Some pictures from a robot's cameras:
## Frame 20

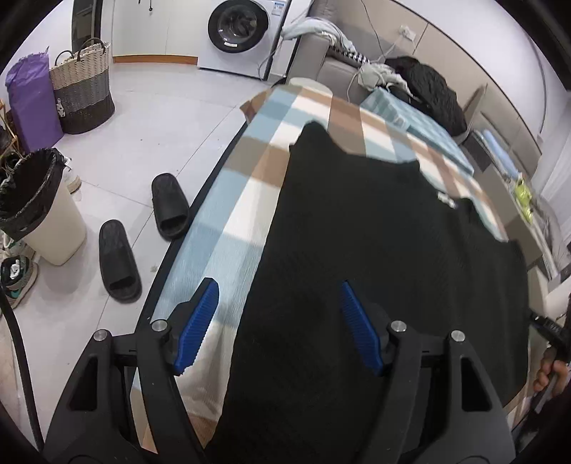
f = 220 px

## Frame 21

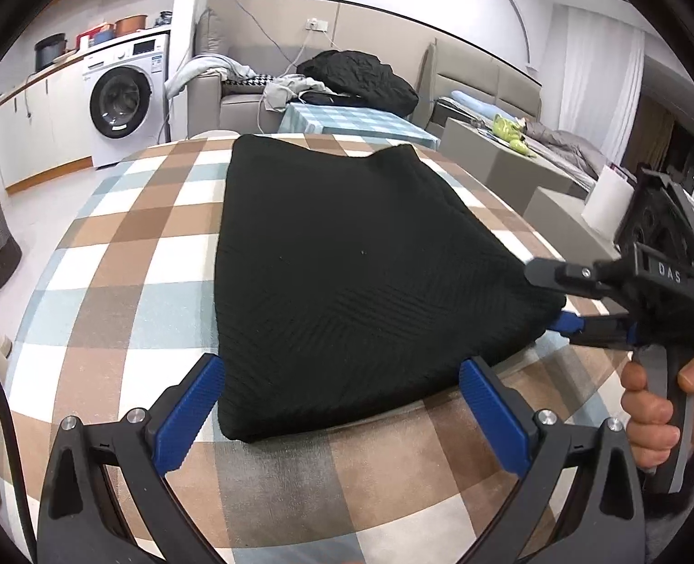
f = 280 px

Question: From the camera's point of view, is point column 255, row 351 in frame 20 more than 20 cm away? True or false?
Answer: False.

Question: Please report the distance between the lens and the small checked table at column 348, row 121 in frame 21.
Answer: 112.6 cm.

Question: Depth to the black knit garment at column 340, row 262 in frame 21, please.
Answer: 24.3 cm.

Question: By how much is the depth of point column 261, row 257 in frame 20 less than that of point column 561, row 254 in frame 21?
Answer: 28.3 cm.

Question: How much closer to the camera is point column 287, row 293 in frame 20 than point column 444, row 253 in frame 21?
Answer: 11.4 cm.

